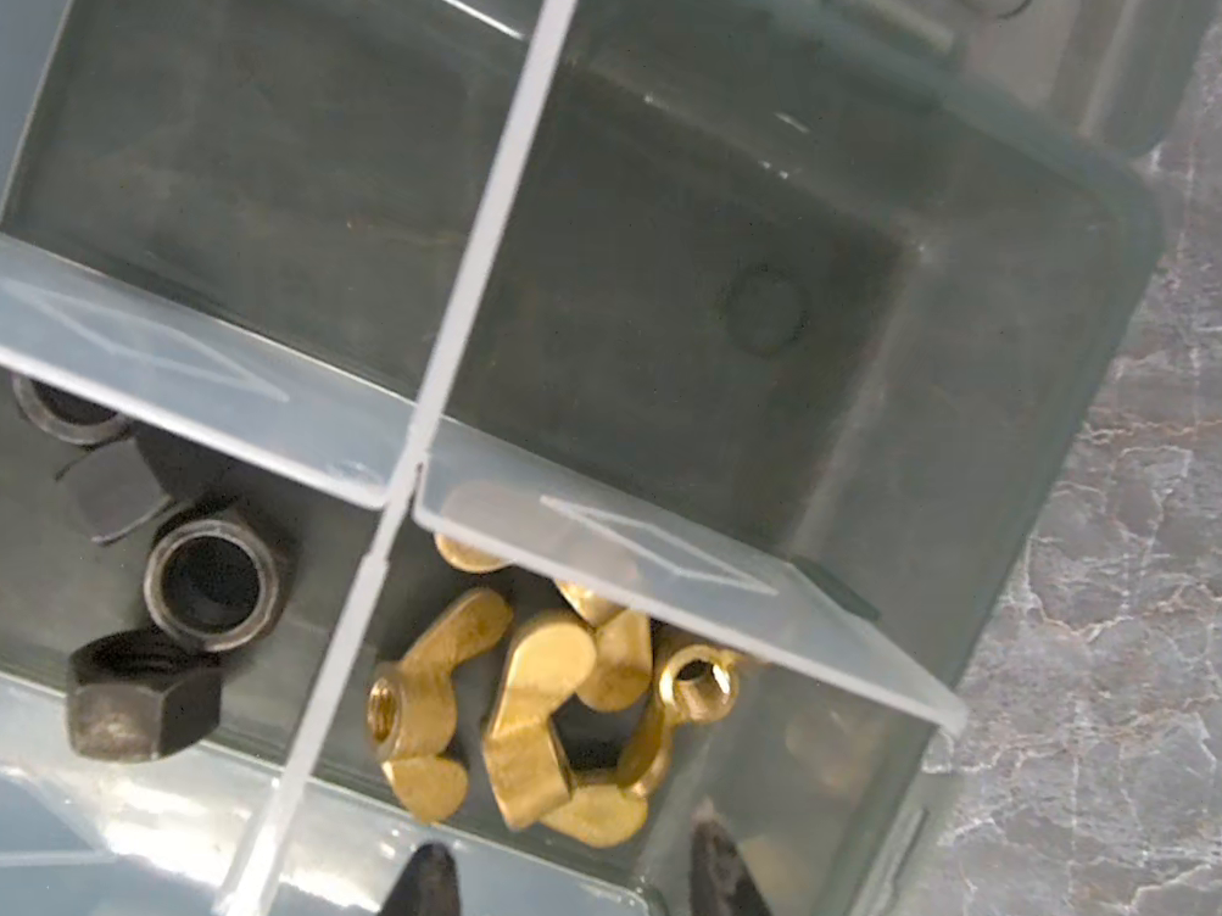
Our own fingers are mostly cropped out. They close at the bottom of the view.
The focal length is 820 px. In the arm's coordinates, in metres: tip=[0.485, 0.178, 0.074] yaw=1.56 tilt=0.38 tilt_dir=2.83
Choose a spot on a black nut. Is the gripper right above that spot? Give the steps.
Black nut: at (144, 687)
Where the gripper would land: (551, 729)
Offset right in the picture ≈ -0.062 m
Offset up in the picture ≈ 0.011 m
Picture right, in the arm's axes = (cos(yaw), sin(yaw)) = (cos(1.56), sin(1.56)) = (0.011, 1.000)
Picture up, in the arm's axes = (-sin(yaw), cos(yaw)) = (-1.000, 0.011)
Move = offset right × picture right + offset up × picture up = -0.062 × (0.011, 1.000) + 0.011 × (-1.000, 0.011) = (-0.012, -0.062) m
New position = tip + move = (0.485, 0.178) + (-0.012, -0.062) = (0.473, 0.116) m
Length of the move = √((-0.012)² + (-0.062)²) = 0.063 m
Lined up (within 0.02 m)? 0.063 ≥ 0.02, so no
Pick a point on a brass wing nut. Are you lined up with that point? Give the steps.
Brass wing nut: at (412, 692)
Where the gripper would land: (551, 729)
Offset right in the picture ≈ -0.023 m
Offset up in the picture ≈ 0.006 m
Picture right, in the arm's axes = (cos(yaw), sin(yaw)) = (cos(1.56), sin(1.56)) = (0.011, 1.000)
Picture up, in the arm's axes = (-sin(yaw), cos(yaw)) = (-1.000, 0.011)
Move = offset right × picture right + offset up × picture up = -0.023 × (0.011, 1.000) + 0.006 × (-1.000, 0.011) = (-0.006, -0.023) m
New position = tip + move = (0.485, 0.178) + (-0.006, -0.023) = (0.479, 0.155) m
Length of the move = √((-0.006)² + (-0.023)²) = 0.024 m
Lined up (within 0.02 m)? 0.024 ≥ 0.02, so no
